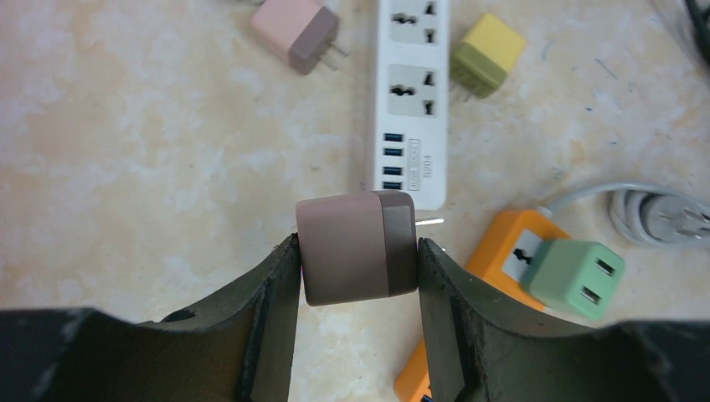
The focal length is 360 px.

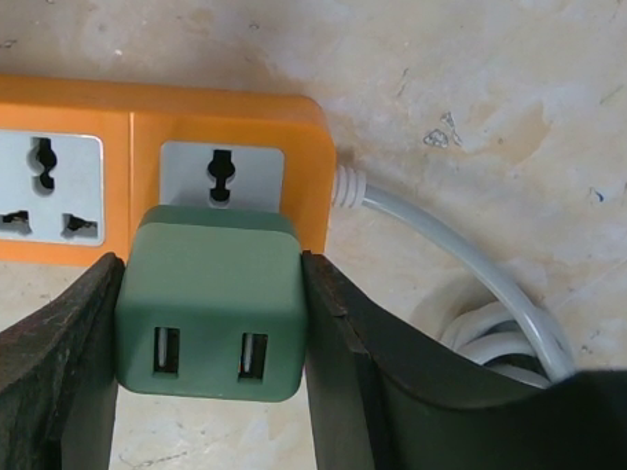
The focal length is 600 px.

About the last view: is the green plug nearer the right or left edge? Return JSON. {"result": "left"}
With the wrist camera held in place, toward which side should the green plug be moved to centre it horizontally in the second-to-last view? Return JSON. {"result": "left"}
